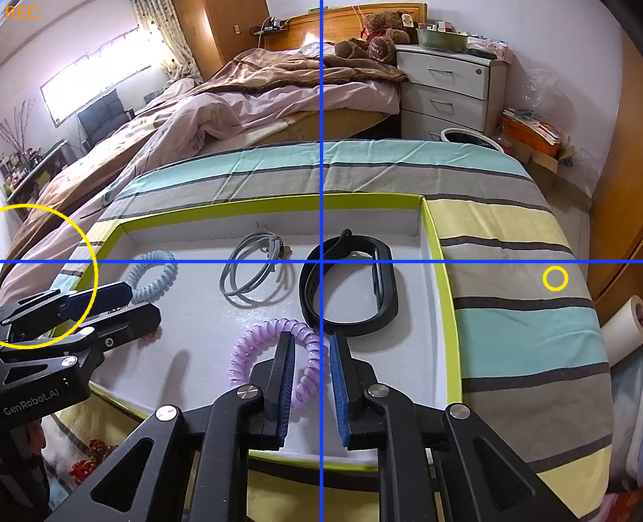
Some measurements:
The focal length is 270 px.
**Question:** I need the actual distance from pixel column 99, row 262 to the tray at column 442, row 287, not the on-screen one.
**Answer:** 10.9 inches

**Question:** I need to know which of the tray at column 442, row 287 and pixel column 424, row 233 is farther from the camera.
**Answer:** pixel column 424, row 233

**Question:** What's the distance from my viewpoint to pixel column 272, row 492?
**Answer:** 3.5 inches

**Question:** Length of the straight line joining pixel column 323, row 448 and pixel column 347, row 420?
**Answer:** 2.1 inches

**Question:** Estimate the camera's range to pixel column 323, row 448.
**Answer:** 4.0 inches

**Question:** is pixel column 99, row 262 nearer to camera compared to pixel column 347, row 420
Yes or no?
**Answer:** no

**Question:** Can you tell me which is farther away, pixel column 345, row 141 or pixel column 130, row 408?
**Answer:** pixel column 345, row 141

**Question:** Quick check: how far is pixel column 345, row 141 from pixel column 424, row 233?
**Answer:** 7.0 inches

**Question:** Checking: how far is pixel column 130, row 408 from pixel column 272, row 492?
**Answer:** 3.2 inches

